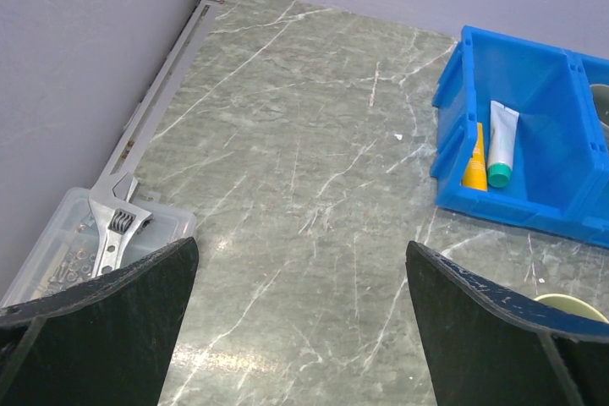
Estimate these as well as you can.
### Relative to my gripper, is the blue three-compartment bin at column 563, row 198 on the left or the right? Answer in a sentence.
To bring the tool in line with the blue three-compartment bin, nudge it right.

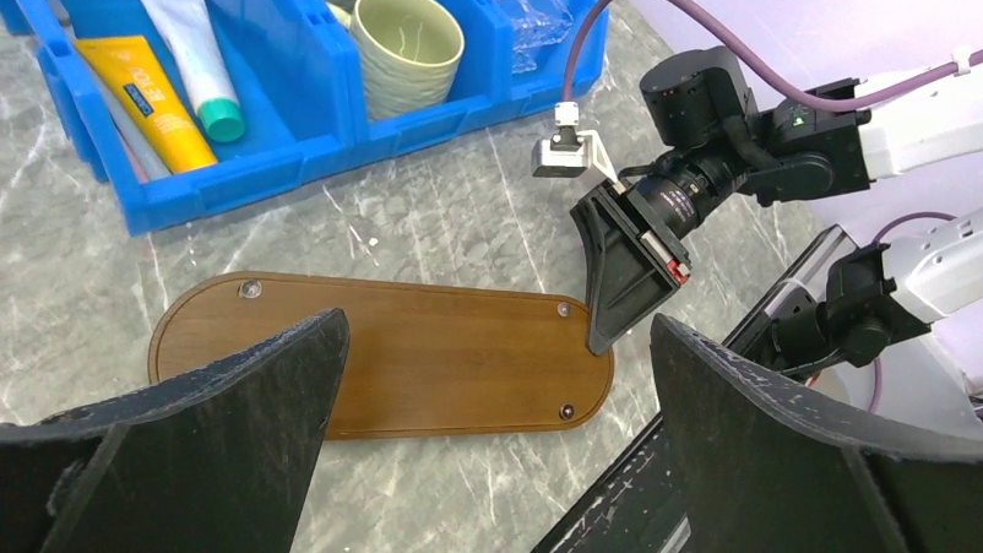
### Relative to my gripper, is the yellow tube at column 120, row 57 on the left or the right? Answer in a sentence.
To bring the tool in line with the yellow tube, nudge it left.

